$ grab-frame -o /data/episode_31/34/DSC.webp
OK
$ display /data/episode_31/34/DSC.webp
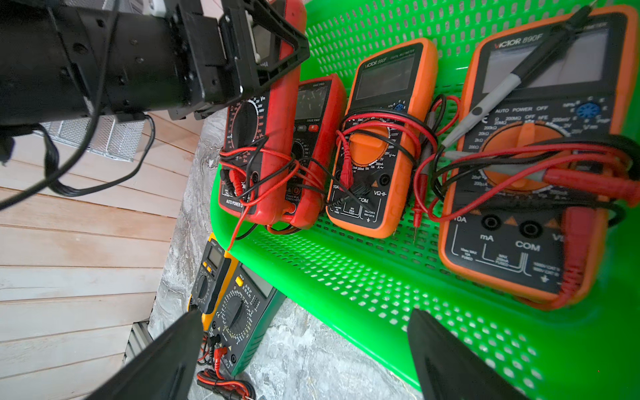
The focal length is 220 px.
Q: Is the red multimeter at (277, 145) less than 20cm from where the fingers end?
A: Yes
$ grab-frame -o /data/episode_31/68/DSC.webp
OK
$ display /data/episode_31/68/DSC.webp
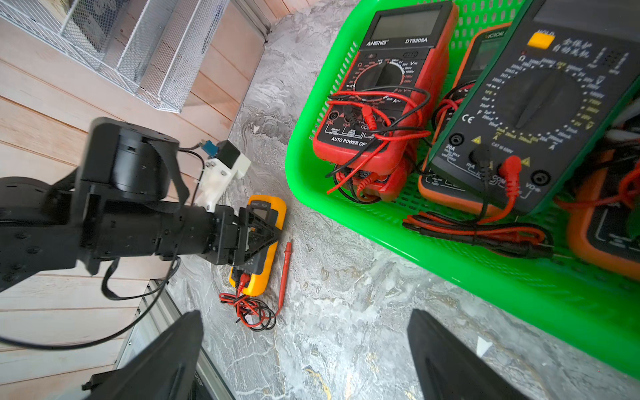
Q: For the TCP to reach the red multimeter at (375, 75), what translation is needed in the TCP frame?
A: Right: 6.5cm, up: 8.9cm, forward: 18.4cm
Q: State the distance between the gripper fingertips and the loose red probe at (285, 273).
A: Around 25.1cm
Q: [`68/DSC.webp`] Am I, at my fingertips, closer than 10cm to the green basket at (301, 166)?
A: No
